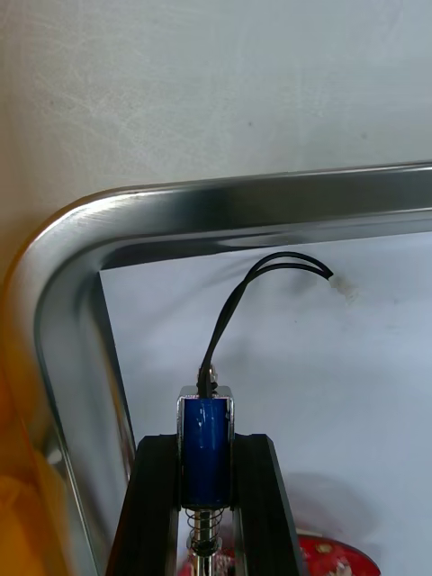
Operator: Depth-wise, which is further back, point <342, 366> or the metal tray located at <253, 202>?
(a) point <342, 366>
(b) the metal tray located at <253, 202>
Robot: (a) point <342, 366>
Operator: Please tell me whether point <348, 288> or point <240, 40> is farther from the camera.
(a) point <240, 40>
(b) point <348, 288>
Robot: (b) point <348, 288>
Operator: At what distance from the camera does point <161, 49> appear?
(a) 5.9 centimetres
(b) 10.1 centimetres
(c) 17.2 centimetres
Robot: (b) 10.1 centimetres
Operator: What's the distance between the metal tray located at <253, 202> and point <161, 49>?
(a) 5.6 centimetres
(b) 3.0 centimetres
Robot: (a) 5.6 centimetres
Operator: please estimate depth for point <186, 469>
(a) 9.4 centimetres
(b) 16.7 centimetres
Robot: (a) 9.4 centimetres
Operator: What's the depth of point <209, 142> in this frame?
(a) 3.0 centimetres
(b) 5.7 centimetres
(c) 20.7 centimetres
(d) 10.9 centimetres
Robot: (d) 10.9 centimetres
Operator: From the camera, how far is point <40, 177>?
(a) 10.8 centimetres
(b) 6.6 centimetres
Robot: (a) 10.8 centimetres
